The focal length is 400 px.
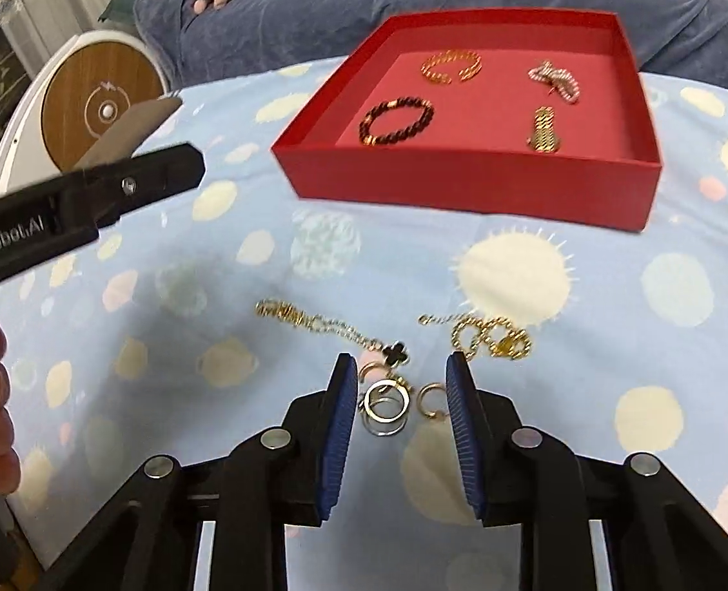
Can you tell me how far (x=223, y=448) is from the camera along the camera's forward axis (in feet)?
0.649

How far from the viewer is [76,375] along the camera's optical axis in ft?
0.867

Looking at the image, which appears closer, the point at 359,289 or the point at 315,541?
the point at 315,541

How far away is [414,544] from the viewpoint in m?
0.147

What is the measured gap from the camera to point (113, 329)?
0.908 feet

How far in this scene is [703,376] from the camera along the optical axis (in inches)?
5.42

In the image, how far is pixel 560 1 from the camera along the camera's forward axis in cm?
51.7

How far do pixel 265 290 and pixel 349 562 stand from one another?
16.7 cm

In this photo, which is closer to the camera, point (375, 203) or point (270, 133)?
point (375, 203)

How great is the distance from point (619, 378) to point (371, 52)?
0.348m

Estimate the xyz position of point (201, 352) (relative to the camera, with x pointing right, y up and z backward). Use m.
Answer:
(-0.104, -0.038, -0.237)

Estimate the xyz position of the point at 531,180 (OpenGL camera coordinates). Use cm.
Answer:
(8.8, 6.0, -19.1)

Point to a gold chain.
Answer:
[322, 324]

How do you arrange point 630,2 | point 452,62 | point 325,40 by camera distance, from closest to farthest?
1. point 452,62
2. point 630,2
3. point 325,40

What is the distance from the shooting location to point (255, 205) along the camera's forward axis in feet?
0.985

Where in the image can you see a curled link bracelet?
(489, 338)

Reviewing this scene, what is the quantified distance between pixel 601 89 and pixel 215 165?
1.190 feet

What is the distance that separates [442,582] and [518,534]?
38 millimetres

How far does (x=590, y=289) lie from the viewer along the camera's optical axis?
184mm
